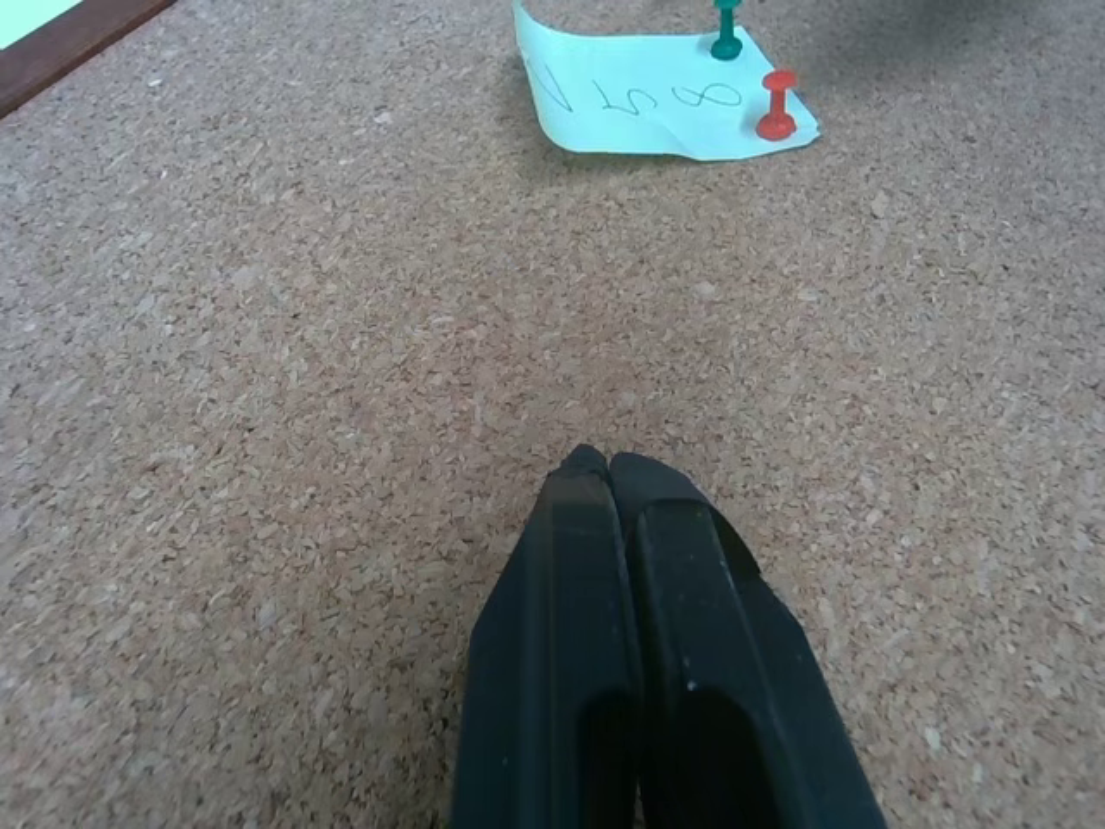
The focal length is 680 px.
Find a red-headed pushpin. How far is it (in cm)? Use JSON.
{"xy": [777, 125], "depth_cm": 15.0}
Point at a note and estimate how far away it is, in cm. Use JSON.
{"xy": [627, 94], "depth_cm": 16.0}
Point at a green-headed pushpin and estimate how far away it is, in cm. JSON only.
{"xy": [727, 47], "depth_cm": 16.7}
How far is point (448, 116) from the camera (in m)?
0.155
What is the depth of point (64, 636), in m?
0.092
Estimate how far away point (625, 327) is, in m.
0.123
